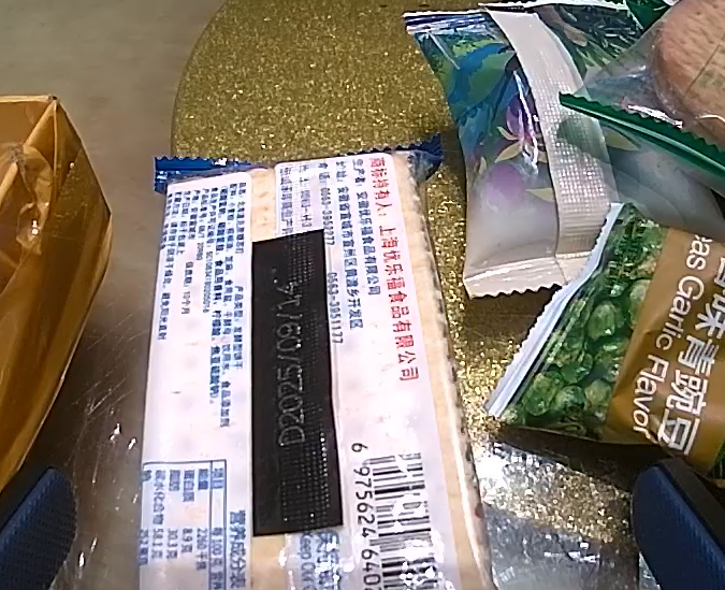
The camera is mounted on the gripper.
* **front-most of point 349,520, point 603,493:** Point 349,520.
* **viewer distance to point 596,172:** 14 centimeters.
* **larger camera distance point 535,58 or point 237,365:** Point 535,58.
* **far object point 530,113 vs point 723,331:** Point 530,113.
